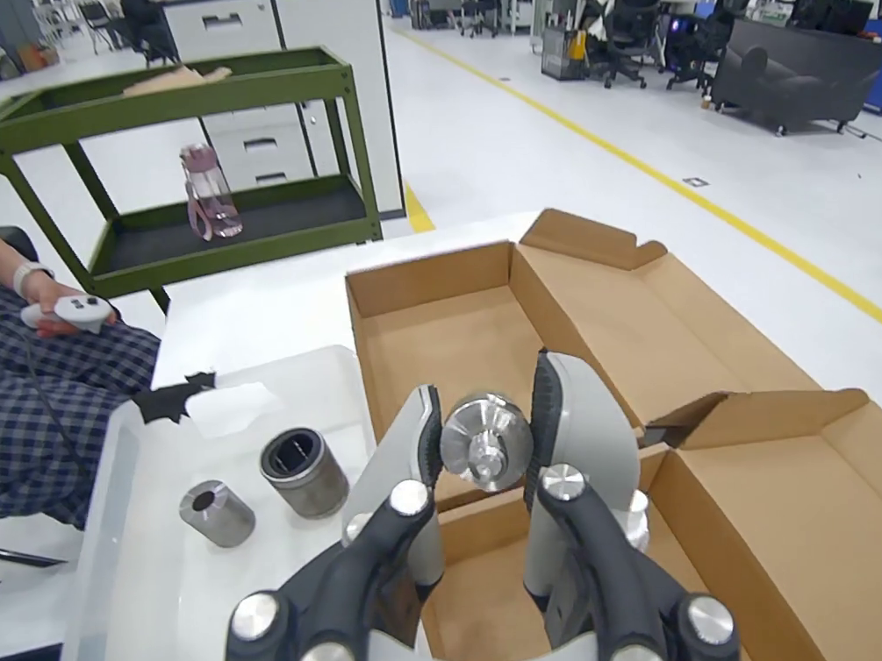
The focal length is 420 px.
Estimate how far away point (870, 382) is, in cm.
126.4
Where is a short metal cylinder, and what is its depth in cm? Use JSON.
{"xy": [219, 511], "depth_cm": 32.4}
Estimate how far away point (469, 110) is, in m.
3.119
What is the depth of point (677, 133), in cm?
288.8
